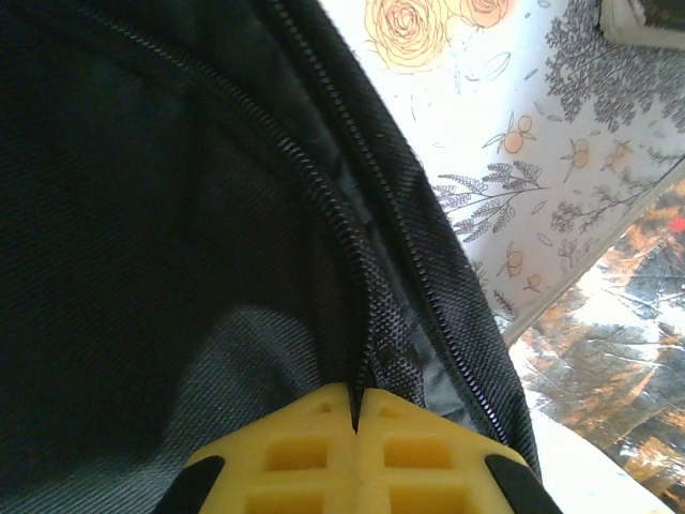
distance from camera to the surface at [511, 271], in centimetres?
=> about 22.2cm
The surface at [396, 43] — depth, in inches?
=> about 6.9in
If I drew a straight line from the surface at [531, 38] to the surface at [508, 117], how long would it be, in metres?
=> about 0.038m
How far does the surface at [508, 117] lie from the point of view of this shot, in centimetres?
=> about 20.2cm
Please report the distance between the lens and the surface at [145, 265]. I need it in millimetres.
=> about 126mm
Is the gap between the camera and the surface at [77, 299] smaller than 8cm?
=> no
